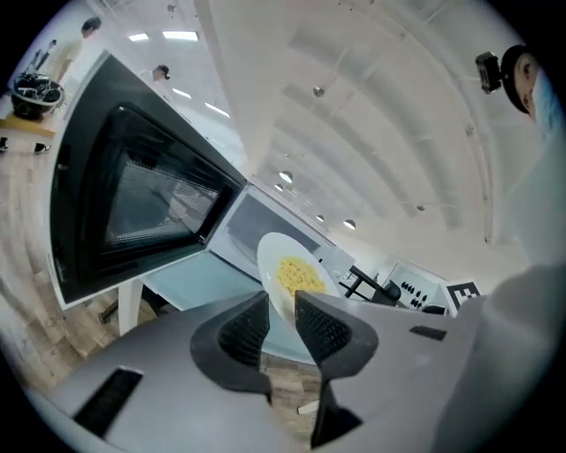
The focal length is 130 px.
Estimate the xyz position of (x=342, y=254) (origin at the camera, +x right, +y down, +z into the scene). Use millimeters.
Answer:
(193, 87, 400)

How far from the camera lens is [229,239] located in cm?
45.3

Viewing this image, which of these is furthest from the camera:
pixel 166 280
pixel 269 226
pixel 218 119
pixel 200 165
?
pixel 218 119

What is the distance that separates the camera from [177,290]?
0.696ft

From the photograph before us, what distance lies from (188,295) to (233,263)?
0.182m

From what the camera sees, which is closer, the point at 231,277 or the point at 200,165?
the point at 200,165

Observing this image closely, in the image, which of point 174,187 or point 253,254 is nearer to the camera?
point 174,187

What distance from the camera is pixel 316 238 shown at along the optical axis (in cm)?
40.8

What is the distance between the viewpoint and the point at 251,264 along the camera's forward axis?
41.8 cm

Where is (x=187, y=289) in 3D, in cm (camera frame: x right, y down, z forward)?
(-19.9, 13.2, 23.2)

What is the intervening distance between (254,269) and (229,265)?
0.083 metres

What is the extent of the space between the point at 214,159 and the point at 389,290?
1.909 m

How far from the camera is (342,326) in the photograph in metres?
0.062

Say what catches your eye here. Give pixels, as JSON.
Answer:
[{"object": "plate", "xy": [271, 255]}]

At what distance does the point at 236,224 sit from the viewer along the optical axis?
2.073ft

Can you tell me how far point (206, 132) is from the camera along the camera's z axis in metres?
3.891

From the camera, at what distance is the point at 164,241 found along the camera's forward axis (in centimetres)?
23.5

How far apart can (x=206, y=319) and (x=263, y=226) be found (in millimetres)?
603
